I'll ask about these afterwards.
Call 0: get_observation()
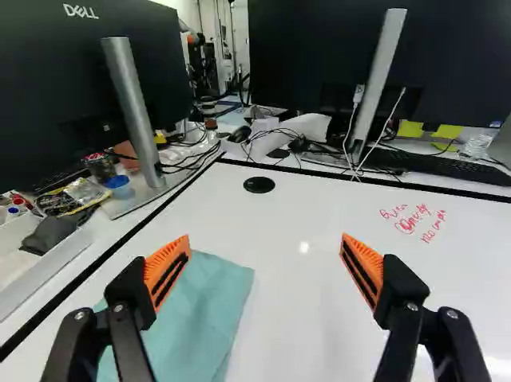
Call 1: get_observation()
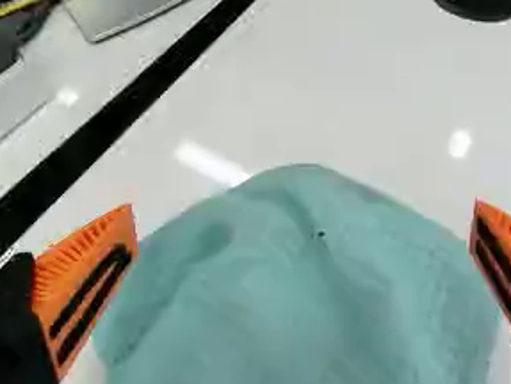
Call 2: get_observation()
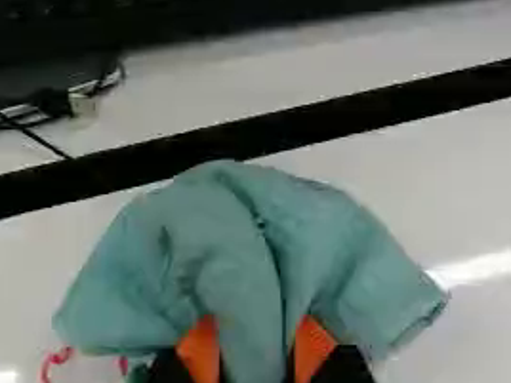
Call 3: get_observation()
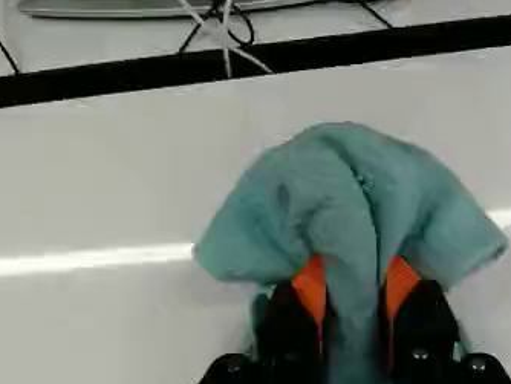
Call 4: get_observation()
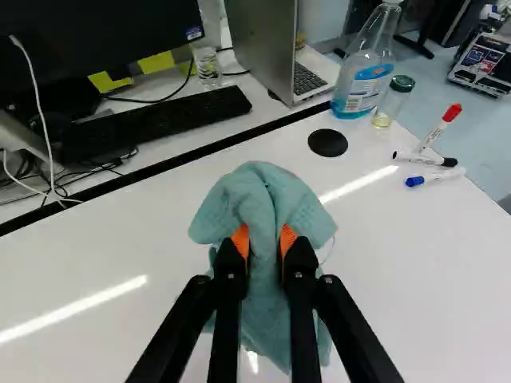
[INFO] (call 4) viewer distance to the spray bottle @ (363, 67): 0.38 m
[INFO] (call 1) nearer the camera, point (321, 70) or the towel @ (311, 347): the towel @ (311, 347)
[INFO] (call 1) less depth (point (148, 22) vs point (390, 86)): point (390, 86)
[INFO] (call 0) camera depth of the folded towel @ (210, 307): 0.25 m
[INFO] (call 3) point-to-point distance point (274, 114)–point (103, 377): 0.19 m
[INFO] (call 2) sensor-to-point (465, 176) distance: 0.26 m
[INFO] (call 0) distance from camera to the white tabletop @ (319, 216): 0.43 m
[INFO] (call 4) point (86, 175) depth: 0.40 m
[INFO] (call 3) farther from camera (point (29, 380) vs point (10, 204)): point (10, 204)
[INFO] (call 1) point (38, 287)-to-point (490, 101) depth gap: 0.17 m
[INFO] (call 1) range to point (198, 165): 0.28 m
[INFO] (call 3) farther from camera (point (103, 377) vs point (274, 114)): point (274, 114)
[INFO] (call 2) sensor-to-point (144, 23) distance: 0.29 m
